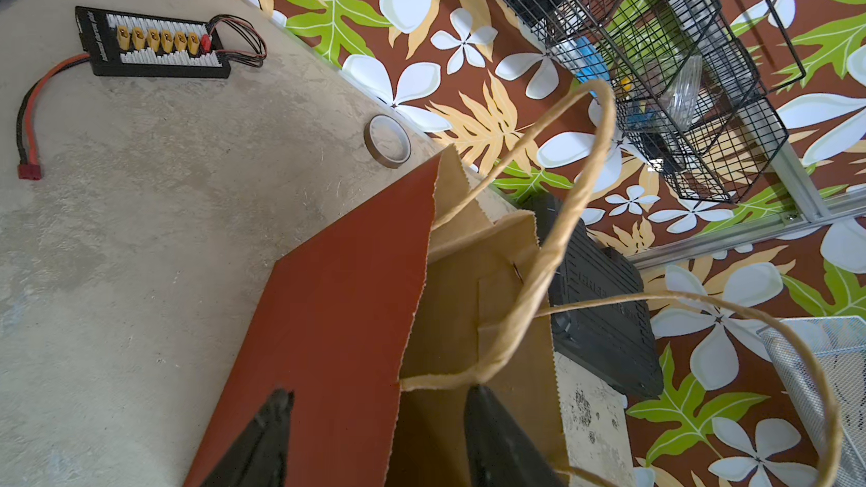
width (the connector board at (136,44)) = 3 in
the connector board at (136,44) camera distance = 15 in
